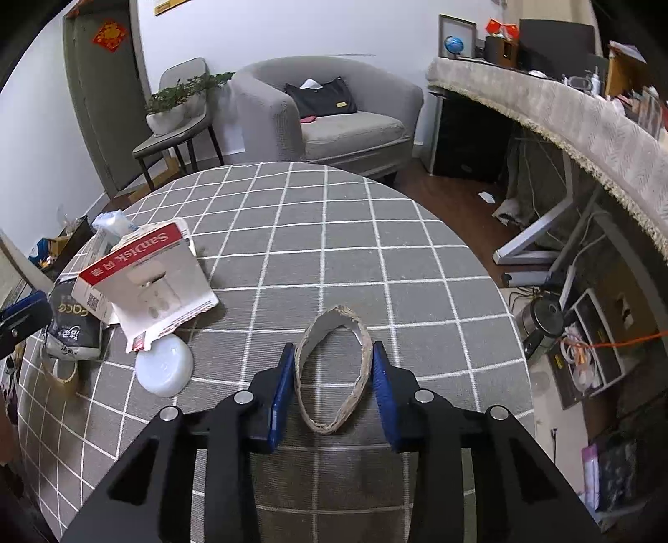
Input: Estimate how far from the lens the point at 395,104 is. (in millimeters)
Output: Approximately 894 mm
Input: Estimate how far from the lens the point at 447,336 is. (in millimeters)
Output: Approximately 133 mm
Input: Estimate how far from the lens the point at 165,155 is. (in millimeters)
Output: Approximately 1407 mm
Input: Estimate how far from the lens the point at 504,240 is. (in millimeters)
Output: Approximately 945 mm
